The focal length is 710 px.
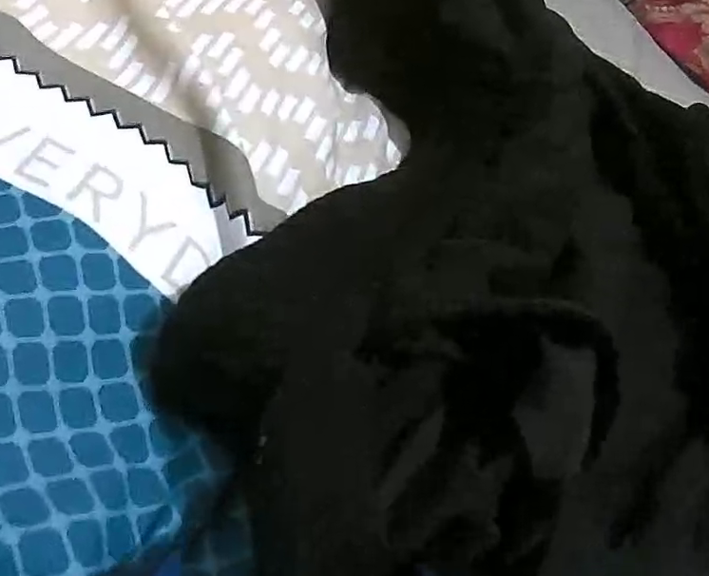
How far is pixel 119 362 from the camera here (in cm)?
17.0

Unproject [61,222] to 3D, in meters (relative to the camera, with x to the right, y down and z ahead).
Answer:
(-0.079, -0.019, 0.181)

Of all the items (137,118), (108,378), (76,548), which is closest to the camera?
(76,548)

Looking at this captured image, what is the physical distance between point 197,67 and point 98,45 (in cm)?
3.7

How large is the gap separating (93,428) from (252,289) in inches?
1.95

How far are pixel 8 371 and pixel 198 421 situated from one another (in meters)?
0.049

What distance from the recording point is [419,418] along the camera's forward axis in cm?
15.6

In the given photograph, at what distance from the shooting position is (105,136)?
0.205 metres

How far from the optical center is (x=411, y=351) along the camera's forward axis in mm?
161

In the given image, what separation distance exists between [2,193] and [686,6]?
0.693 metres

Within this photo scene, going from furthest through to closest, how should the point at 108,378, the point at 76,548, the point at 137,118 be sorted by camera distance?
the point at 137,118 > the point at 108,378 > the point at 76,548

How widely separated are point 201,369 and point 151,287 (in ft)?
0.128

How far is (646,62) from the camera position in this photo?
613 millimetres

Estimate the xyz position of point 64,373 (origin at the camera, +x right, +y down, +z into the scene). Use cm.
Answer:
(-6.9, 1.9, 15.9)

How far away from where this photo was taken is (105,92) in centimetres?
21.4

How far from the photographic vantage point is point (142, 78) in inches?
8.92

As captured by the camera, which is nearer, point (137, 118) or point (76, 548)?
point (76, 548)

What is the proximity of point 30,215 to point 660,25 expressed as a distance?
682 mm

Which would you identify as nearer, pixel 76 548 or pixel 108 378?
pixel 76 548

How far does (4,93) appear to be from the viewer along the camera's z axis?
19.2 cm

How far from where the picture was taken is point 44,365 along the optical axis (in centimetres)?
15.7

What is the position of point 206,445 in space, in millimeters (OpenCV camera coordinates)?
(-37, 39, 171)
